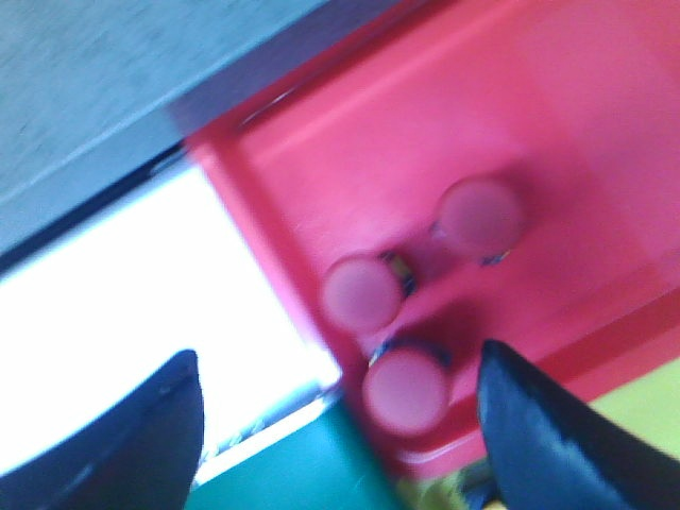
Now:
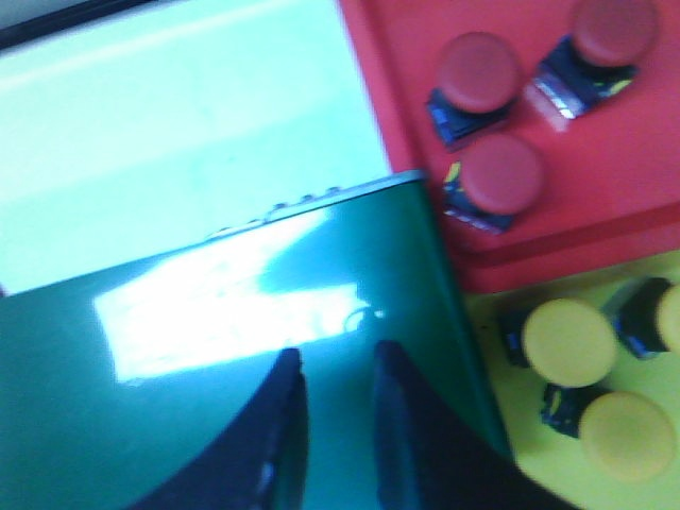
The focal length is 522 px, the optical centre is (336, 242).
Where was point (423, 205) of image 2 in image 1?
[338, 443]
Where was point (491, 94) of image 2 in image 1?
[369, 323]
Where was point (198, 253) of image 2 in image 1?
out of view
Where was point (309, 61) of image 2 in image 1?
[212, 266]
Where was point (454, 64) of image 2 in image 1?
[325, 301]
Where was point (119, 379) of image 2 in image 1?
out of view
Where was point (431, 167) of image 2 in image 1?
[355, 347]
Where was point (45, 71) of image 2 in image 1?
out of view
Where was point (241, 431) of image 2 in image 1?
on the gripper
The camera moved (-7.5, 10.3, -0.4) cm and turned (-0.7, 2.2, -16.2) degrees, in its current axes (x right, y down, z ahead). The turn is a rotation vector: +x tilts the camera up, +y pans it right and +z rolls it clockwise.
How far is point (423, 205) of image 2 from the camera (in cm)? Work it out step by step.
In image 1: (338, 443)
Lens distortion: small
Without the rotation = (338, 443) rotated by (0.7, -2.2, 16.2) degrees = (263, 426)
Disparity in y = 426 - 205 = 221 px
Pixels from centre = 426 - 242 = 184 px
Depth = (focal length * move down - pixels from centre * move ahead) / disparity = (522 * 10.3 - 184 * (-0.4)) / 221 = (5376.6 - (-73.6)) / 221 = 5450.2 / 221 = 24.7 cm
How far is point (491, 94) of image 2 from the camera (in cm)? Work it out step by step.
In image 1: (369, 323)
Lens distortion: small
Without the rotation = (369, 323) rotated by (0.7, -2.2, 16.2) degrees = (326, 320)
Disparity in y = 320 - 94 = 226 px
Pixels from centre = 320 - 242 = 78 px
Depth = (focal length * move down - pixels from centre * move ahead) / disparity = (522 * 10.3 - 78 * (-0.4)) / 226 = (5376.6 - (-31.2)) / 226 = 5407.8 / 226 = 23.9 cm
